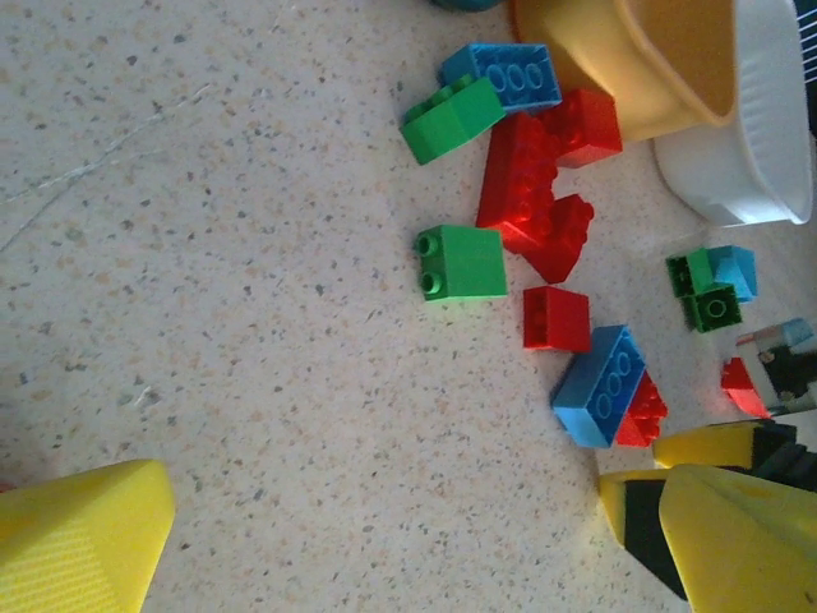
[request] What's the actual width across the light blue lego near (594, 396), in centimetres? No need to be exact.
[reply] 4 centimetres
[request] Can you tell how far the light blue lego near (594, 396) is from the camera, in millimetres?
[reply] 257 millimetres
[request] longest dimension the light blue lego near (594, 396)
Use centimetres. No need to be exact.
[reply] 7 centimetres
